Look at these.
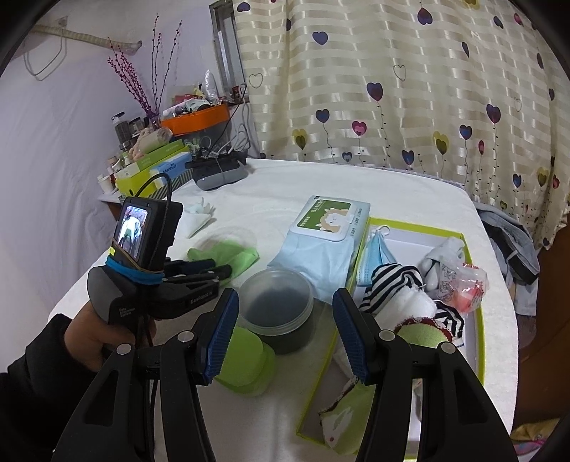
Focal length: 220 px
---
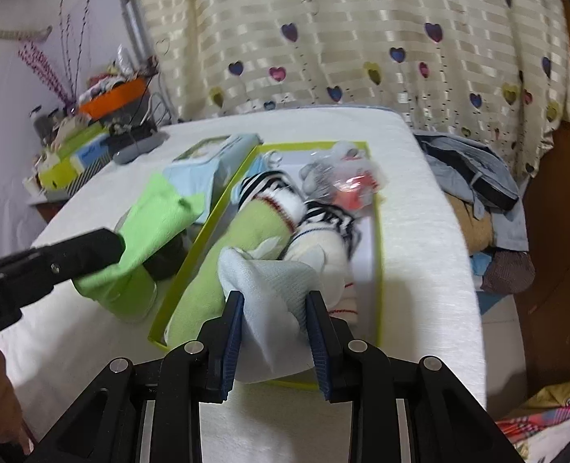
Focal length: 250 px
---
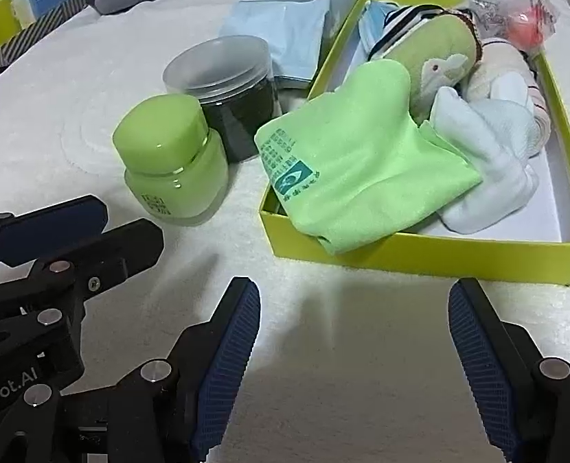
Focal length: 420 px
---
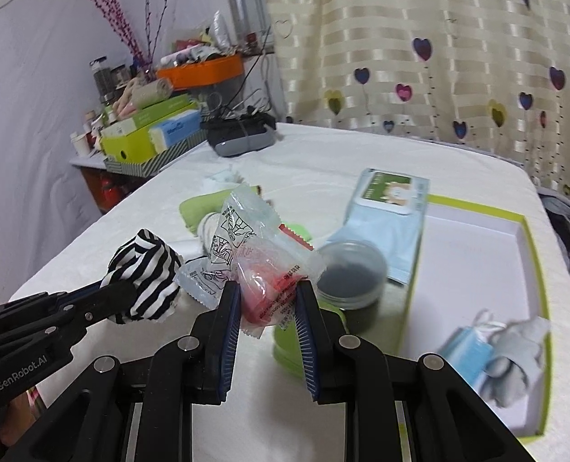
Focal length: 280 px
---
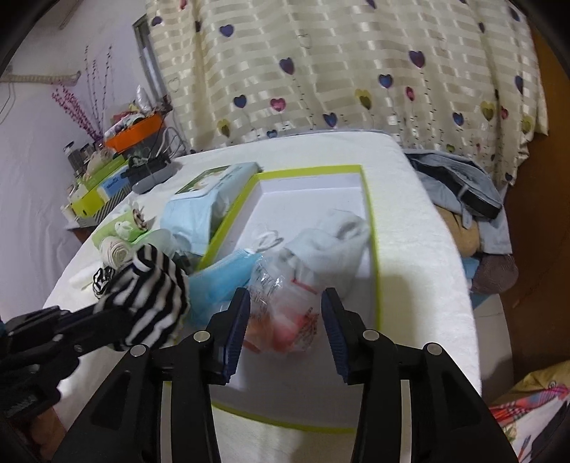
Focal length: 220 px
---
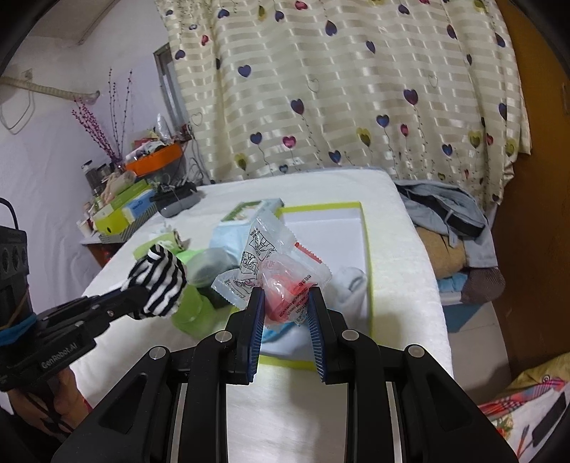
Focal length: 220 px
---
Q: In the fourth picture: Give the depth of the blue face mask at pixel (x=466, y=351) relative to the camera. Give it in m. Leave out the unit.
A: 0.166
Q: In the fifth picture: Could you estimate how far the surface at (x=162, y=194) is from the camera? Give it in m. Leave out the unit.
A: 0.454
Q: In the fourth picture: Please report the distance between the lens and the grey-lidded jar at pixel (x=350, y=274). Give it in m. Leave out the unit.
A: 0.225
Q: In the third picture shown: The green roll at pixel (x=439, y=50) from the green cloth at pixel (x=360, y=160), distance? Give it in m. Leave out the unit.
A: 0.077
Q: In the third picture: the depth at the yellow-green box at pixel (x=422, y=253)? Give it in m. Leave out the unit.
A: 0.177
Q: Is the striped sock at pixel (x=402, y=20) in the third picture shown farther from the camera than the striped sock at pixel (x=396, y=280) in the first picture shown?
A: yes
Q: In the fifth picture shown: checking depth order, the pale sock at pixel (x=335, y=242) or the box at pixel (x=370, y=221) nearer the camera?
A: pale sock
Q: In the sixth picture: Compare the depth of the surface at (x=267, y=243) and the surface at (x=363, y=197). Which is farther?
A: surface at (x=363, y=197)
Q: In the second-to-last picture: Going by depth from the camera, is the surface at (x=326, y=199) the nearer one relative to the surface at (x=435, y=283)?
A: no
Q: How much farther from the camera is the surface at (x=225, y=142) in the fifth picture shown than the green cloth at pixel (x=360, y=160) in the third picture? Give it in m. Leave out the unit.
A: 0.515
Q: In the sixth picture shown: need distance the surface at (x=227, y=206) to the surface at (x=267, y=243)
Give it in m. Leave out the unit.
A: 0.475
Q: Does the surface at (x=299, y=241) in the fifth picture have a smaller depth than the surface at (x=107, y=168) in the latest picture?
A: yes
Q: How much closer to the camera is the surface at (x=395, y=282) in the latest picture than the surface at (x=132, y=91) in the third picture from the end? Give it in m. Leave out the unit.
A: 0.637
